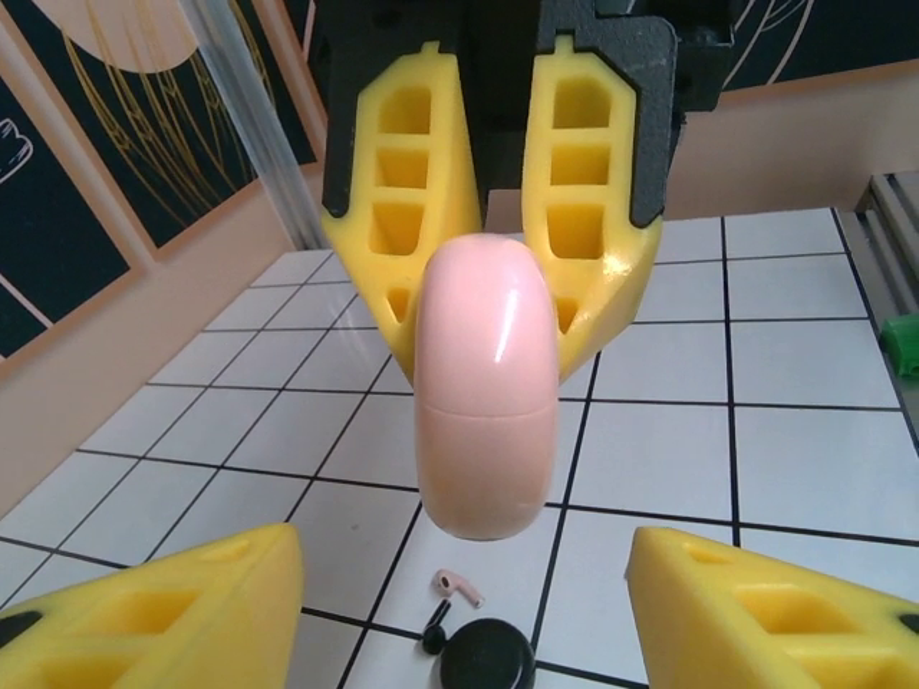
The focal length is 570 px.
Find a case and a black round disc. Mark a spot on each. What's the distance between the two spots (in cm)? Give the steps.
Case: at (486, 388), depth ≈ 7.9 cm
Black round disc: at (488, 658), depth ≈ 29.0 cm
Difference across the image ≈ 15.5 cm
Depth difference = 29.0 - 7.9 = 21.1 cm
Total distance = √(difference across the image² + depth difference²) = √(15.5² + 21.1²) = 26.2 cm
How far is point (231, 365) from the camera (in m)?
0.625
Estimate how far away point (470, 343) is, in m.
0.081
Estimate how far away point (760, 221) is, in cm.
57.9
